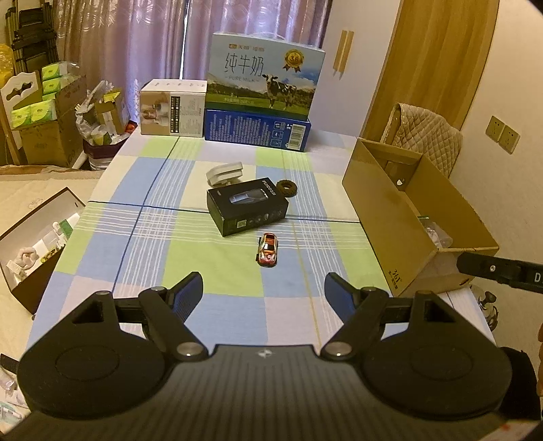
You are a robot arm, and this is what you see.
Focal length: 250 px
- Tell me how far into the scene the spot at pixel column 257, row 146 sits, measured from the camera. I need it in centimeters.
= 67.8
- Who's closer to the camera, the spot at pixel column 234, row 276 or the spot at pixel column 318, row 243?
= spot at pixel column 234, row 276
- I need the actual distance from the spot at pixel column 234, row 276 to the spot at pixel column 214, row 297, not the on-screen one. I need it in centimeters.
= 4.7
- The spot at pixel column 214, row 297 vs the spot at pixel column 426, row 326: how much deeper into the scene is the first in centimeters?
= 27.7
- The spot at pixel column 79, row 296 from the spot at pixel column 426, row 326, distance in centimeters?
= 39.6
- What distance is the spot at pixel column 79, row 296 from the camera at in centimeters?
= 28.1
